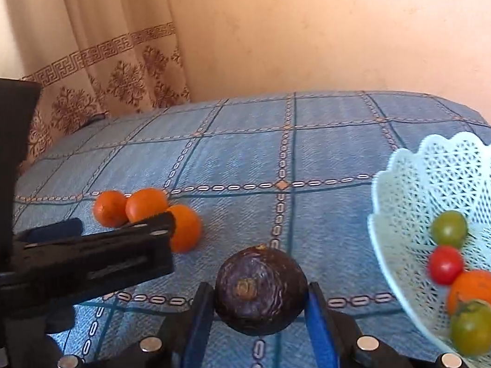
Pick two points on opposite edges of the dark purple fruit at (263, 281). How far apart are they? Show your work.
Actual span ≈ 3.7 cm
Edge pixels: (248, 334), (273, 249)
Span in pixels = √((273 - 248)² + (334 - 249)²) = 89 px
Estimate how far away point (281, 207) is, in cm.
25.0
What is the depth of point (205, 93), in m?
1.066
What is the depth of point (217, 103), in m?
0.485
